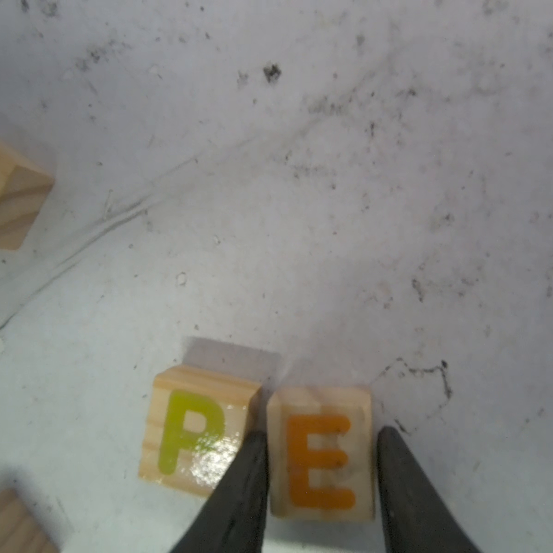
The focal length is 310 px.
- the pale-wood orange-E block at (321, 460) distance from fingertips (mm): 10
